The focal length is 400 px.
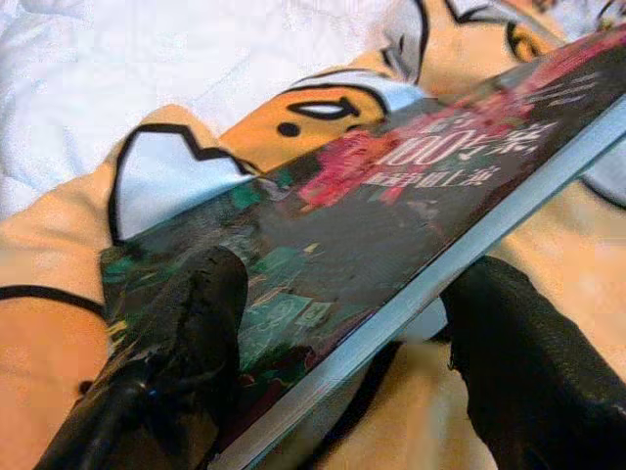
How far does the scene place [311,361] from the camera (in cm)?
8.0

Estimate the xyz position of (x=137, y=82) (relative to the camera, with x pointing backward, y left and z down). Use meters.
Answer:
(-0.268, 0.119, -0.101)

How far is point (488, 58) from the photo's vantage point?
255 mm

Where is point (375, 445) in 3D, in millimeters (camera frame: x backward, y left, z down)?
(-116, -18, 62)

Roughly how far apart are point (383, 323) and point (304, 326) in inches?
0.89

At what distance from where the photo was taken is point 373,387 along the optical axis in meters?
0.128

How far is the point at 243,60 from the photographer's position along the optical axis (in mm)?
308

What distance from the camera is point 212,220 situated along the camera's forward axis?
0.611ft

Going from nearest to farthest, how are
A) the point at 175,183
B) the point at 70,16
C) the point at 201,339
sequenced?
the point at 201,339
the point at 175,183
the point at 70,16

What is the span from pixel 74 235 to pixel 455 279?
0.527ft

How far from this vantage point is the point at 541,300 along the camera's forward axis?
7.2 centimetres

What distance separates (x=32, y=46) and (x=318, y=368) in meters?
0.322

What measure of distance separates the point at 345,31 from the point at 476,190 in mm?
329

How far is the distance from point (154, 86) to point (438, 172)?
0.220m

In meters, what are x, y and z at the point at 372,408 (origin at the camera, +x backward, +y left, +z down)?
(-0.123, -0.018, 0.055)

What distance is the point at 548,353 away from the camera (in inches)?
2.45

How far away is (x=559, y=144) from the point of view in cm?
8.8

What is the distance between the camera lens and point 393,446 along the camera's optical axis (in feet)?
0.375

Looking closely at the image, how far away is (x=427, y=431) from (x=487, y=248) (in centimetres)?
6.5

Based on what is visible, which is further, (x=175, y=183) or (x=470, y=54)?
(x=470, y=54)

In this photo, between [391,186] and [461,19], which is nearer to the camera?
[391,186]

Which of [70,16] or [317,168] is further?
[70,16]

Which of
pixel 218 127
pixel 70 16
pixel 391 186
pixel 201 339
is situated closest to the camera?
pixel 201 339
